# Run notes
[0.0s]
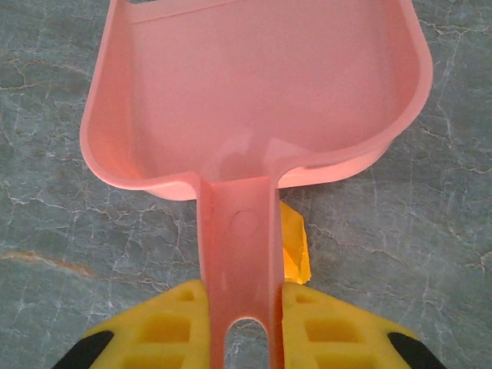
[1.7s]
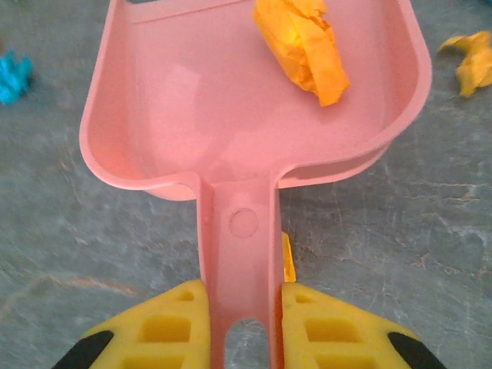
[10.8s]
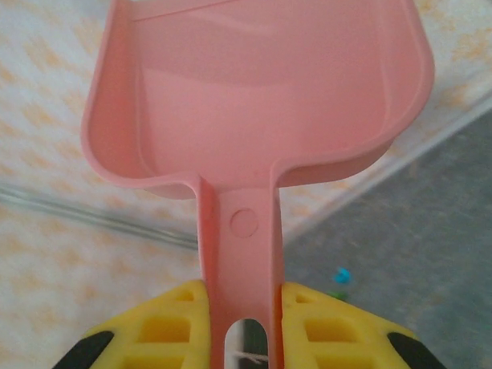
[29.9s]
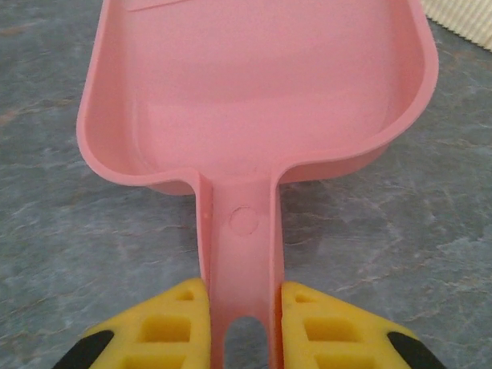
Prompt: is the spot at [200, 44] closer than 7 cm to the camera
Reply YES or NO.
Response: NO

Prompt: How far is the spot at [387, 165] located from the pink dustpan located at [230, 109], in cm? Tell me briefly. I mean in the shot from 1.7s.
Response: It's about 12.9 cm.

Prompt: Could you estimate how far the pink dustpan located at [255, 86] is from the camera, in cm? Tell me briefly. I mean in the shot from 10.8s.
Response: Somewhere near 15.4 cm.

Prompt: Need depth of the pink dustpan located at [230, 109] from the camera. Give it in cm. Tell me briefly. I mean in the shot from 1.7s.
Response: The camera is 15.0 cm from the pink dustpan located at [230, 109].

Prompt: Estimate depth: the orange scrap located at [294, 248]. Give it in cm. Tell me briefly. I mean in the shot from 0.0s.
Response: It's about 13.9 cm away.

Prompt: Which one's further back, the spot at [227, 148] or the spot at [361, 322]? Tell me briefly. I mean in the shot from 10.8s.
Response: It would be the spot at [227, 148].

